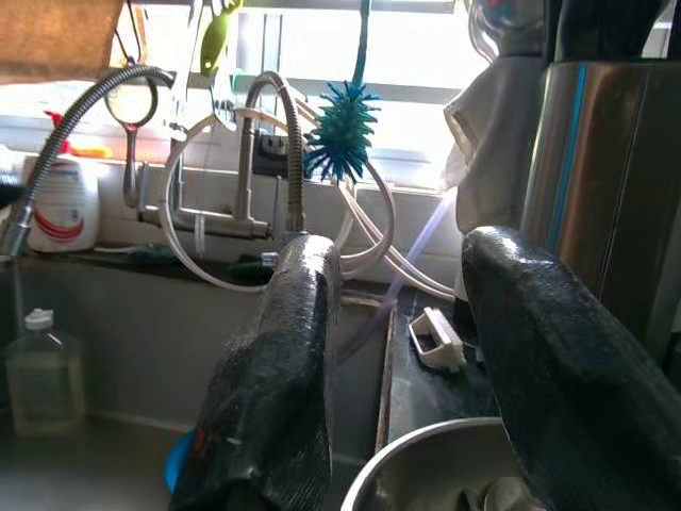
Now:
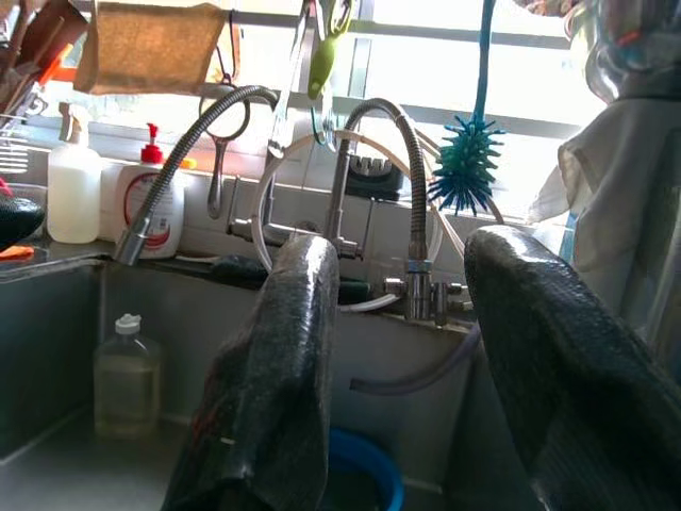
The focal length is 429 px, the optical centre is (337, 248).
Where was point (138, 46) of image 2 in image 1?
[37, 31]
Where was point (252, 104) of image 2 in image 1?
[158, 88]
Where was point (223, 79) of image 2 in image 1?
[127, 63]
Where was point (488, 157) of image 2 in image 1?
[365, 123]
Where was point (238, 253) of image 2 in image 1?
[157, 241]
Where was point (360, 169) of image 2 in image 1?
[270, 148]
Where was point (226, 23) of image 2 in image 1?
[124, 4]
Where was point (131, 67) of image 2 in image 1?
[32, 54]
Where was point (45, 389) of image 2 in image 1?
out of view
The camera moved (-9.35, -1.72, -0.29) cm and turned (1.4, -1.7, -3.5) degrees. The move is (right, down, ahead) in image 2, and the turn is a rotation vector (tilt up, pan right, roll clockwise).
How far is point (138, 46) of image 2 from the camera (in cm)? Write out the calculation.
In image 1: (37, 31)
Lens distortion: small
Without the rotation = (37, 31) rotated by (-1.4, 1.7, 3.5) degrees = (72, 31)
Parallax in x = 72 − 138 = -66 px
Pixels from centre = 72 − 337 = -265 px
Depth = (focal length × move right − pixels from centre × move ahead) ÷ parallax = (429 × (-9.35) − (-265) × (-0.29)) ÷ (-66) = (-4011.15 − 76.85) ÷ (-66) = -4088 ÷ (-66) = 61.9 cm
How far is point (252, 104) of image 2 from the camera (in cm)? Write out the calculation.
In image 1: (158, 88)
Lens distortion: small
Without the rotation = (158, 88) rotated by (-1.4, 1.7, 3.5) degrees = (184, 92)
Parallax in x = 184 − 252 = -68 px
Pixels from centre = 184 − 337 = -153 px
Depth = (focal length × move right − pixels from centre × move ahead) ÷ parallax = (429 × (-9.35) − (-153) × (-0.29)) ÷ (-68) = (-4011.15 − 44.37) ÷ (-68) = -4055.52 ÷ (-68) = 59.6 cm
